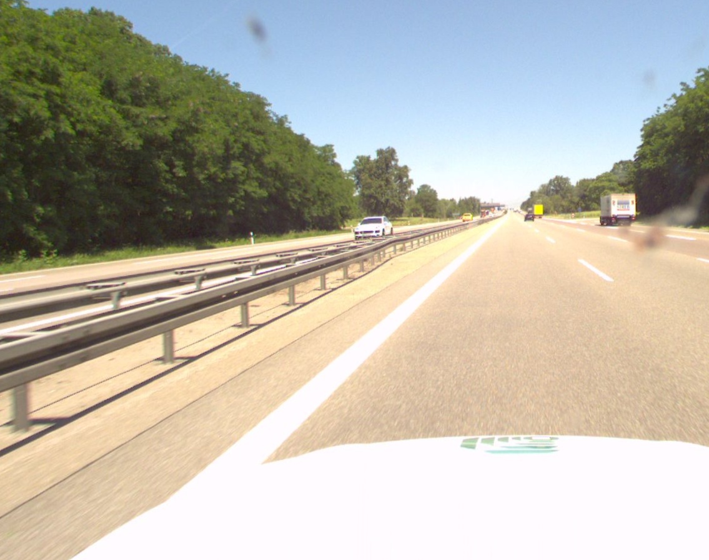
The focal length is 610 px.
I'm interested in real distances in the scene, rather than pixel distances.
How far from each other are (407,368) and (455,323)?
2.30 m

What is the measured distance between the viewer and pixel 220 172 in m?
50.7

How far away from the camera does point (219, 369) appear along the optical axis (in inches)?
266

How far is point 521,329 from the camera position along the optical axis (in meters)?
7.69

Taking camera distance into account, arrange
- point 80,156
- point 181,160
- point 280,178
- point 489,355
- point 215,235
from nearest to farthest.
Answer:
point 489,355
point 80,156
point 181,160
point 215,235
point 280,178

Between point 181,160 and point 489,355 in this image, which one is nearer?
point 489,355

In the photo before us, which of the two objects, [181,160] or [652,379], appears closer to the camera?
[652,379]

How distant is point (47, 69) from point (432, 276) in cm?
3214

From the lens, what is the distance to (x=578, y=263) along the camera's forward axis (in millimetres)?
16762

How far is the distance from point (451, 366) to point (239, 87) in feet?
204

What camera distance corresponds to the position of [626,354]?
6.08 metres

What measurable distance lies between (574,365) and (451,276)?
8.97 meters

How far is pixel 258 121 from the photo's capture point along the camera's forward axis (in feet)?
212

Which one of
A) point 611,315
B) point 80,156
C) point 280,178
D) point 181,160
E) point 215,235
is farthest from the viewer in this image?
point 280,178

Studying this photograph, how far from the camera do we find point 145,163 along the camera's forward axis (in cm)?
4941

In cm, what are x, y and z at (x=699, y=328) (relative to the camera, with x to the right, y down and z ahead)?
(438, 67, 707)

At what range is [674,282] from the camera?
11.7 m

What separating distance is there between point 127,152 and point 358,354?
144 feet

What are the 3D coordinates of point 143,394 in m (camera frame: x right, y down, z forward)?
(-1.71, 0.94, 5.99)

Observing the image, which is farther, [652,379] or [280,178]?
[280,178]

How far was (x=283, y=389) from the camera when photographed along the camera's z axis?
583cm

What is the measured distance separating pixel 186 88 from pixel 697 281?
4619cm

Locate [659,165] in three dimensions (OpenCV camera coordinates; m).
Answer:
(38.24, -13.83, 68.81)
